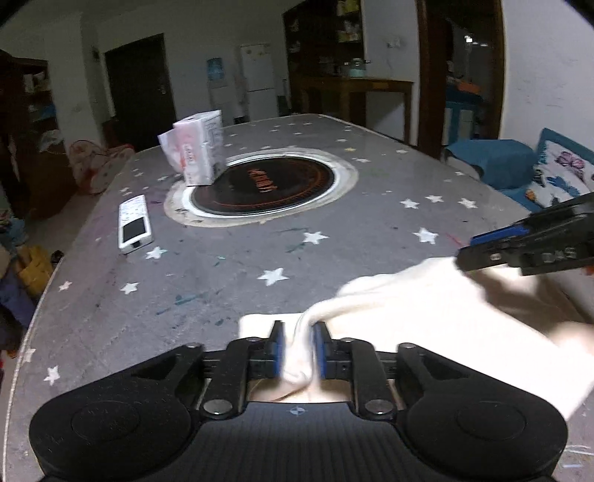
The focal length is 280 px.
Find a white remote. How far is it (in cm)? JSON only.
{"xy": [134, 235], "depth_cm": 30.4}
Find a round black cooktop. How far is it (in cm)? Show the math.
Location: (267, 184)
Edges: (191, 201), (332, 170)
Size in the image = sqrt((332 - 191)^2 + (201 - 170)^2) = 144 px
Physical size: about 23.2 cm
Distance = focal length * physical size / size in the image = 280 * 23.2 / 144 = 45.1 cm
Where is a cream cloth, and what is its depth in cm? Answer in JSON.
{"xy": [512, 327], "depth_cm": 15.6}
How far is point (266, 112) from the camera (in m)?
4.017
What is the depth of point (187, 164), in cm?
42.5
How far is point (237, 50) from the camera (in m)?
3.371
